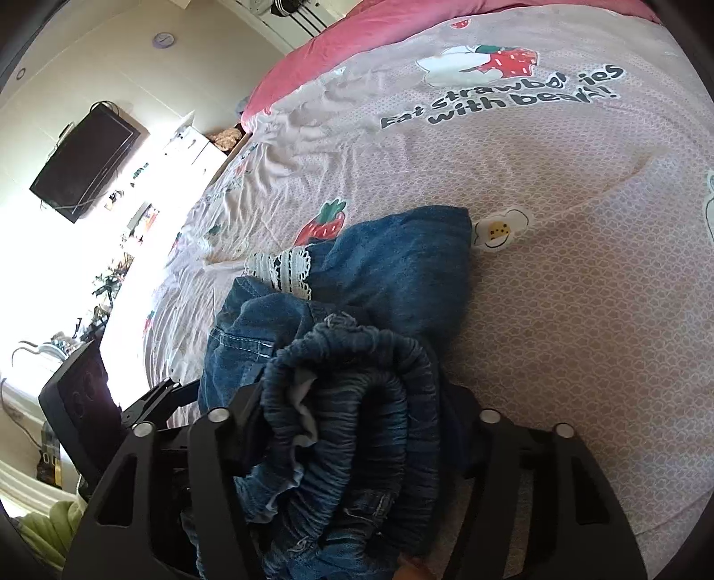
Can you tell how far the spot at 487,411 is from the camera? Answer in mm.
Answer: 74 mm
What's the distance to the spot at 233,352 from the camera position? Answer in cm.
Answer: 14.9 cm
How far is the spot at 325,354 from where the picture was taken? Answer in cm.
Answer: 9.0 cm
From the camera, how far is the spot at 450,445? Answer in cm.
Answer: 7.5 cm
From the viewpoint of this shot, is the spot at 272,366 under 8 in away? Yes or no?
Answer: yes
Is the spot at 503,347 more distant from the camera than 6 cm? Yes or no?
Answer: yes
